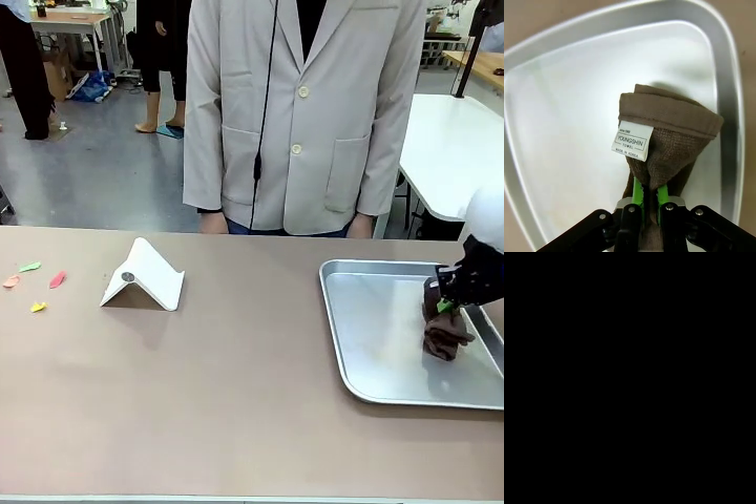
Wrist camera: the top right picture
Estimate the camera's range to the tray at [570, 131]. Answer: 20 centimeters
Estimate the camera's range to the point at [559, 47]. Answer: 19 centimeters
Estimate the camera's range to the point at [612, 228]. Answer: 9 centimeters
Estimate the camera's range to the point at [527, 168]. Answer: 24 centimeters
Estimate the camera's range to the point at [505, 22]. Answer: 21 centimeters
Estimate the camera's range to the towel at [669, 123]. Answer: 11 centimeters
